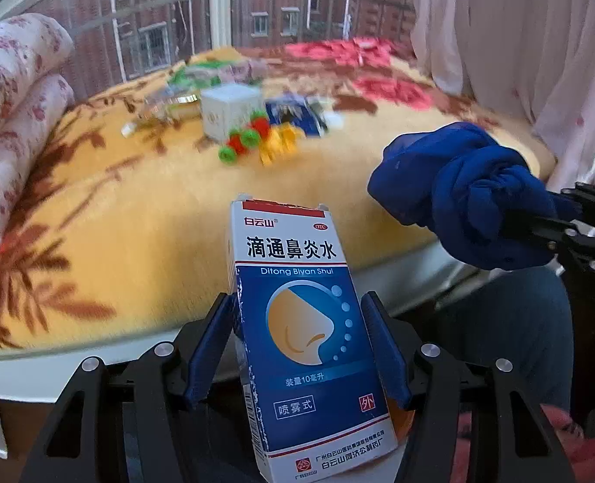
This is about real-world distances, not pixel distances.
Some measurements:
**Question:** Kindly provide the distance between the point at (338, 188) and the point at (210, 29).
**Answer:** About 707mm

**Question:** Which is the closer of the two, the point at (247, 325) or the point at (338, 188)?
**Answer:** The point at (247, 325)

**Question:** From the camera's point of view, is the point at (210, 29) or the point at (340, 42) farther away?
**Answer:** The point at (340, 42)

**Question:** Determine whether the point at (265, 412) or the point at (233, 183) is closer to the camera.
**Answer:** The point at (265, 412)

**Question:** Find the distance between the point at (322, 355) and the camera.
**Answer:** About 89mm

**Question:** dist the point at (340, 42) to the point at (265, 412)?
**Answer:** About 940mm

